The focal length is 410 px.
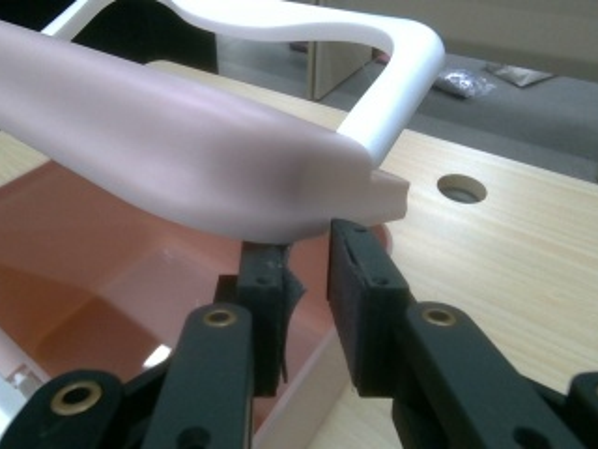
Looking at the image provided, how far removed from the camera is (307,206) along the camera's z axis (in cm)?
10.1

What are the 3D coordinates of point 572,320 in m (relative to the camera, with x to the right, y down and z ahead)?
(0.209, 0.074, 0.327)

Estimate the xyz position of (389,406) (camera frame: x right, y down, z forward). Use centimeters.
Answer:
(5.9, 12.0, 27.3)

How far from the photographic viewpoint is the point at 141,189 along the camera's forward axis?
0.304ft

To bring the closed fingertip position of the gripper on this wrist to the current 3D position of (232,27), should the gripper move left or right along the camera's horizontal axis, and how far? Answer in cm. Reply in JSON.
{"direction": "left", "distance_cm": 4.4}

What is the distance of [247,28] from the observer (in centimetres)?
26.0

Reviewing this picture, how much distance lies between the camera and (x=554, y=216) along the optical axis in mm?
413

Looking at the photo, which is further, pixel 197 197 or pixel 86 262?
pixel 86 262

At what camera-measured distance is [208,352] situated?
0.061 meters

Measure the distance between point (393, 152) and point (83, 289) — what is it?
0.362 metres

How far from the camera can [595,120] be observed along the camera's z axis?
1774mm

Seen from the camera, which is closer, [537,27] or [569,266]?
[569,266]

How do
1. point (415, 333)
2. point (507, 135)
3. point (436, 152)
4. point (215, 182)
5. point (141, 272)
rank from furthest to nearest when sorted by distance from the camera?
point (507, 135) → point (436, 152) → point (141, 272) → point (215, 182) → point (415, 333)

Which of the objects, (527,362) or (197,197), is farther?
(527,362)

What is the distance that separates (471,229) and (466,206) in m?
0.032

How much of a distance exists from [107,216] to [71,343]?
0.328ft

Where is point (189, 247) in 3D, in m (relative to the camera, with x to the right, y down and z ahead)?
(-0.100, 0.021, 0.364)

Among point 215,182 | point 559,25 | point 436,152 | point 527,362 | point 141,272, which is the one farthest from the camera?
point 559,25

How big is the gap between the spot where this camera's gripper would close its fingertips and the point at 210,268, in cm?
25.2

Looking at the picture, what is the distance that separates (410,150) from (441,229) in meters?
0.133

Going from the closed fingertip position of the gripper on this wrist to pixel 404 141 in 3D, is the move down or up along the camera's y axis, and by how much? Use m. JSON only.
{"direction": "up", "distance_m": 0.108}

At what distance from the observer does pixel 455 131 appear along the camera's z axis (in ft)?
5.590

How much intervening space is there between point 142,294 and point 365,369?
29.0 centimetres

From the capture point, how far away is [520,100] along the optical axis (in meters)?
1.893

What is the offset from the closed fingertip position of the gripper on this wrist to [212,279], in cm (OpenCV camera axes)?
(-7.5, 4.1, 23.1)

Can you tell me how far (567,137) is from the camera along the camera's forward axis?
1.679 m

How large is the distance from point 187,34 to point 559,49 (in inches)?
47.37
